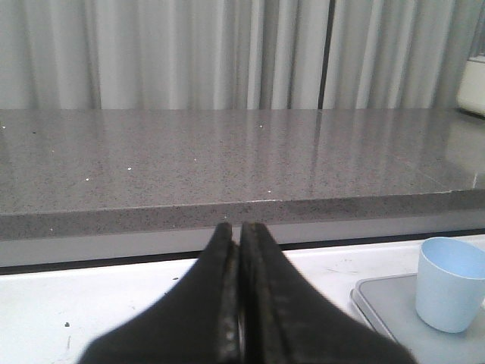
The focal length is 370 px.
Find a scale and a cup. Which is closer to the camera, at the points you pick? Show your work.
Scale: at (384, 299), depth: about 45.7 cm
Cup: at (450, 283), depth: about 38.0 cm
Comparison: 38.0 < 45.7
Answer: cup
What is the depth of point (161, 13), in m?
1.016
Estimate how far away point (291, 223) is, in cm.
59.5
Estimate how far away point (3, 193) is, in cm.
56.6
